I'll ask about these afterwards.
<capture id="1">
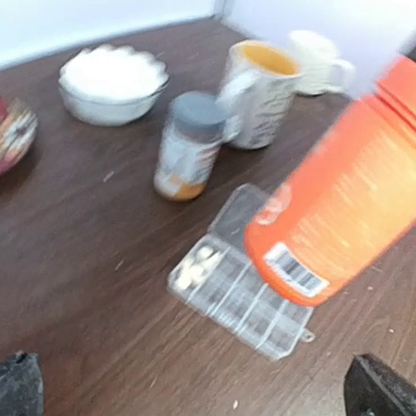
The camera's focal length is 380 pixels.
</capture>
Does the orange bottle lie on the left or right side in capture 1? right
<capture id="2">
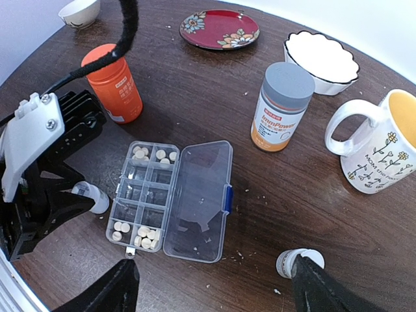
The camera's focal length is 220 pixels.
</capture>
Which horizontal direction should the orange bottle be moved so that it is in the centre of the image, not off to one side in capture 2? right
